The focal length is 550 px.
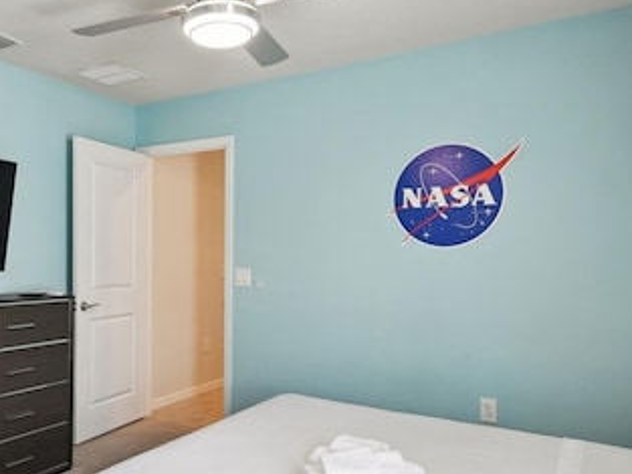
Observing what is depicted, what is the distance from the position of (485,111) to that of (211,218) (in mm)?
3045

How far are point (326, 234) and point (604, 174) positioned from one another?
150 centimetres

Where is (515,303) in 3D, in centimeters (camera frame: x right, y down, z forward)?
(103, 37, 315)

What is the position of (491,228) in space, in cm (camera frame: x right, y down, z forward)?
(92, -4, 320)

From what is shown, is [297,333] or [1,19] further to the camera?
[297,333]

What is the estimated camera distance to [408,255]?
3.38m

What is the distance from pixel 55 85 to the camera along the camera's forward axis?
359cm

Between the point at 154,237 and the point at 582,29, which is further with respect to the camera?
the point at 154,237

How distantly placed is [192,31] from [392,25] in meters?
1.45

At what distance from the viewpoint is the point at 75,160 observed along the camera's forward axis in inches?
141

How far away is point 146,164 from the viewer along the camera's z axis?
4.21 metres

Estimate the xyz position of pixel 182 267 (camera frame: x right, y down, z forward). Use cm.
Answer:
(-129, 29, 508)

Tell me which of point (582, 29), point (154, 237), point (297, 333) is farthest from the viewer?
point (154, 237)

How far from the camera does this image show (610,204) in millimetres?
2990

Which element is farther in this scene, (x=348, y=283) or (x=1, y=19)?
(x=348, y=283)

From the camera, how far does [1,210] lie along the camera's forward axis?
3.07 meters

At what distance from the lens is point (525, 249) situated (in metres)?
3.14

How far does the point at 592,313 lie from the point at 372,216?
124 centimetres

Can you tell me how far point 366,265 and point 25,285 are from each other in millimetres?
2223

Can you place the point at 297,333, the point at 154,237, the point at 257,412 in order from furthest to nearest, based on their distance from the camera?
the point at 154,237 > the point at 297,333 > the point at 257,412

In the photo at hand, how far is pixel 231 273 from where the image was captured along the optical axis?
12.7 ft

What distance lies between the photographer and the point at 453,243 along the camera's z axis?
3280 mm

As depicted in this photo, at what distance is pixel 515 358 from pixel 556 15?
5.78 ft
